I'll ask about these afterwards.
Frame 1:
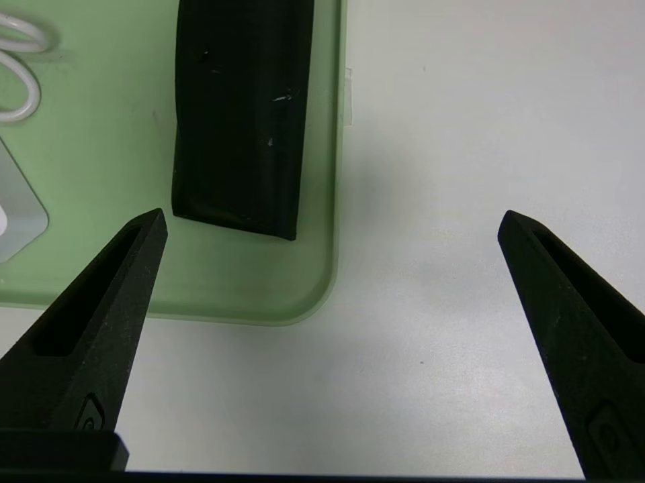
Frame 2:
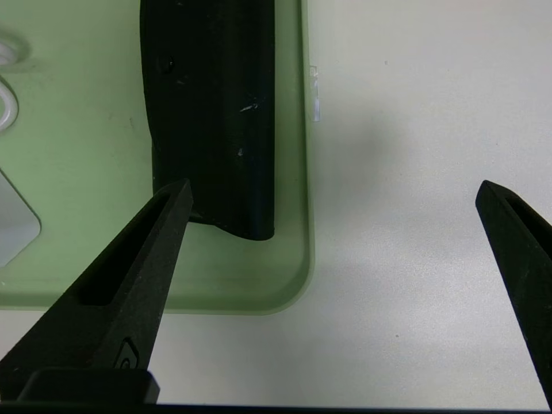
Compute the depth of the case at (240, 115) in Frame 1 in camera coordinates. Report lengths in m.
~0.203 m

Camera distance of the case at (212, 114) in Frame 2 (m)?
~0.181 m

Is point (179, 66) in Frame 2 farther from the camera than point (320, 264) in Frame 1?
no

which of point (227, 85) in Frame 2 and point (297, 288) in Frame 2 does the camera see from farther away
point (297, 288) in Frame 2

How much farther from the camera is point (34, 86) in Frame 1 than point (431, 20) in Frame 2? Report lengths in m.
0.053 m

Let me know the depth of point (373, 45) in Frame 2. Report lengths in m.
~0.201 m

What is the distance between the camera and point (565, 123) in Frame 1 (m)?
~0.229 m

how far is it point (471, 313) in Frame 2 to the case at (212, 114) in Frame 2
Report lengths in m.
~0.181 m

